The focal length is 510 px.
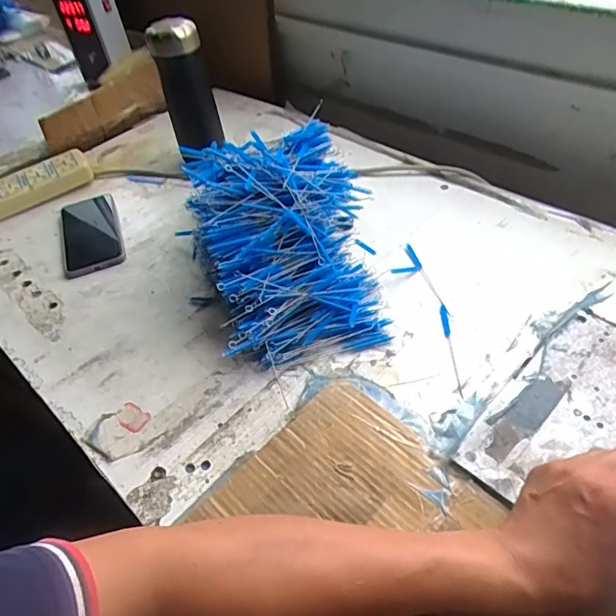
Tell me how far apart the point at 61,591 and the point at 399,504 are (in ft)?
0.845

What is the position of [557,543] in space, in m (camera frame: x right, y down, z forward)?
(0.160, 0.151, 0.326)

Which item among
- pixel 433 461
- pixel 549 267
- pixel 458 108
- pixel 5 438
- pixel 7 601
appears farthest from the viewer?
pixel 5 438

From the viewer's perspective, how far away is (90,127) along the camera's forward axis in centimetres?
92.0

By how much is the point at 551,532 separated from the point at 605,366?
21.4 cm

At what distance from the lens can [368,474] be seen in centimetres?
44.0

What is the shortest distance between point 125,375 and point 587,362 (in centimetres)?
46.7

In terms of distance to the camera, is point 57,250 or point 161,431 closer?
point 161,431

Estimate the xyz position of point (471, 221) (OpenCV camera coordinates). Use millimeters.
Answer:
(214, -113, 668)

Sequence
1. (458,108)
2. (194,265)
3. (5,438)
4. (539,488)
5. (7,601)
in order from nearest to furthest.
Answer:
(7,601) → (539,488) → (194,265) → (458,108) → (5,438)

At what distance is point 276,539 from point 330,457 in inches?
5.76

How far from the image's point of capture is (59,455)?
1.278m

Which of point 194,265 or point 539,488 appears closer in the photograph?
point 539,488

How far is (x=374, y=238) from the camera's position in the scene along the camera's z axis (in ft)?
2.133

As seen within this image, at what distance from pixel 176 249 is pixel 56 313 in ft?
0.550

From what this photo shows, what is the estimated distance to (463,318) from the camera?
1.824ft

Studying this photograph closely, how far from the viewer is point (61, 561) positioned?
268 mm

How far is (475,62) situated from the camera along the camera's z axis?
0.779 m

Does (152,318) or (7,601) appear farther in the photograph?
(152,318)

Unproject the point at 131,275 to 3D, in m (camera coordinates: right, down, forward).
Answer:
(-0.228, -0.042, 0.657)

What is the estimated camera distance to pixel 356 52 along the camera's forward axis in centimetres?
87.0

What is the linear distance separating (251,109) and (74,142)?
333mm

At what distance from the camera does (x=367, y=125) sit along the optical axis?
3.173 feet
